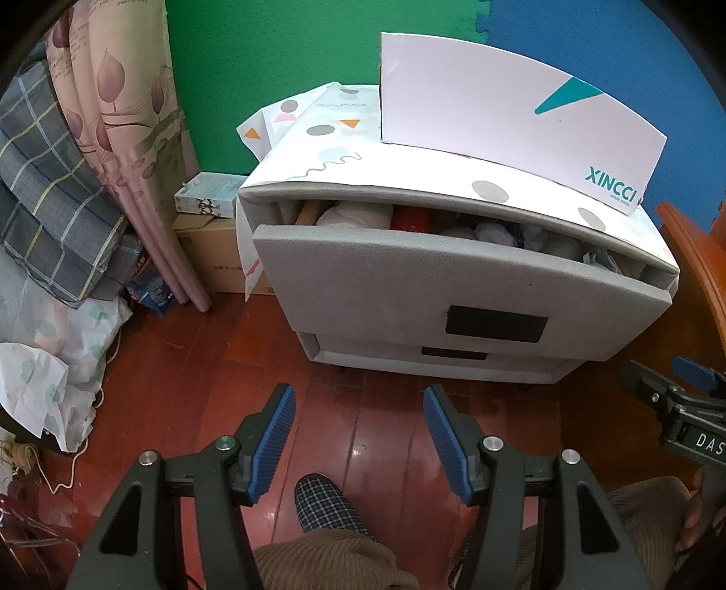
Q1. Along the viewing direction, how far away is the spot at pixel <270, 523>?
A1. 427 mm.

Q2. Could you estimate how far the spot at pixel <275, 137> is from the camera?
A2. 405 mm.

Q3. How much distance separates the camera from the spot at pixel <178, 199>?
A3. 540 mm.

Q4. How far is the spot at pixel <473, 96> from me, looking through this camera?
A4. 182 mm.

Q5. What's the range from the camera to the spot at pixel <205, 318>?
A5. 689 mm.

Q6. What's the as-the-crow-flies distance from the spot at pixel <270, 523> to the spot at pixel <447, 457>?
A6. 562 mm.

